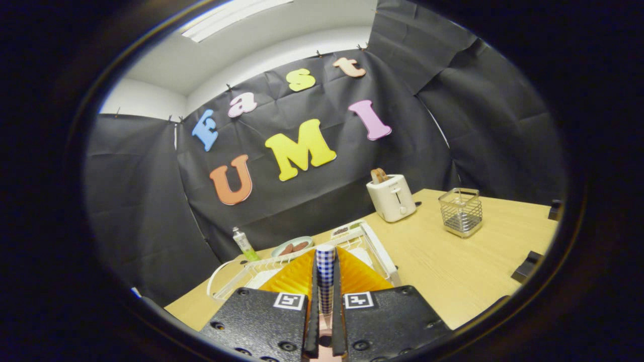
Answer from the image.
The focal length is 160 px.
Q1. Find the distance between the cream toaster @ (391, 197) and the camera.
(a) 53 centimetres
(b) 111 centimetres
(c) 232 centimetres
A1. (a)

Q2. What is the depth value of the point at (392, 211)?
(a) 53 centimetres
(b) 101 centimetres
(c) 28 centimetres
(d) 192 centimetres
A2. (a)

Q3. What's the distance to the point at (332, 140) from the camera position?
(a) 140 centimetres
(b) 87 centimetres
A3. (b)

Q4. Please tell me the depth of the point at (445, 130) as seen from the camera.
(a) 78 centimetres
(b) 49 centimetres
A4. (a)

Q5. how far away is the point at (318, 151) from the camera in this shot
(a) 175 centimetres
(b) 87 centimetres
A5. (b)

Q6. Depth estimate for the point at (221, 115), please.
(a) 61 centimetres
(b) 86 centimetres
(c) 122 centimetres
A6. (b)

Q7. Where along the depth axis is the point at (463, 171), counting from the camera?
(a) 77 centimetres
(b) 22 centimetres
(c) 41 centimetres
A7. (a)

